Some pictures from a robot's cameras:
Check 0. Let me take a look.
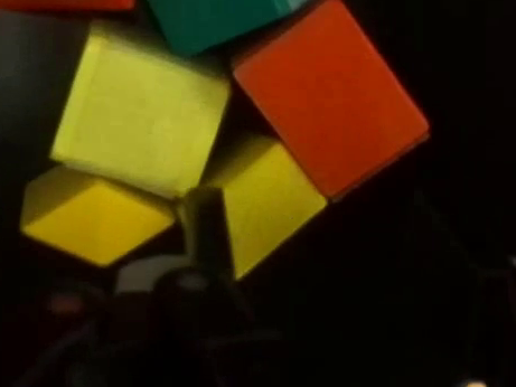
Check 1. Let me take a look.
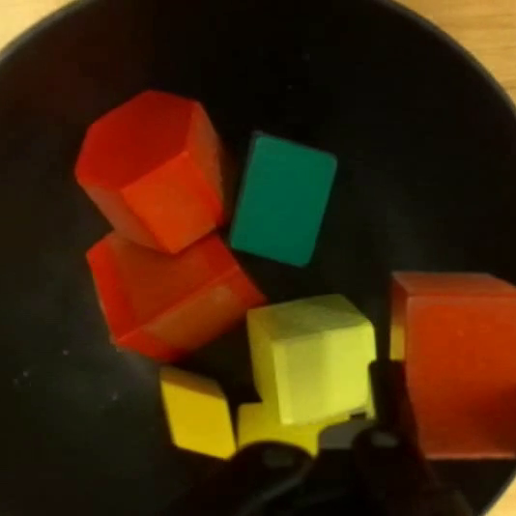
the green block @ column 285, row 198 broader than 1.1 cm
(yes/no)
yes
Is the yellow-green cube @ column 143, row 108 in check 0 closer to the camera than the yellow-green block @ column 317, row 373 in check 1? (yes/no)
yes
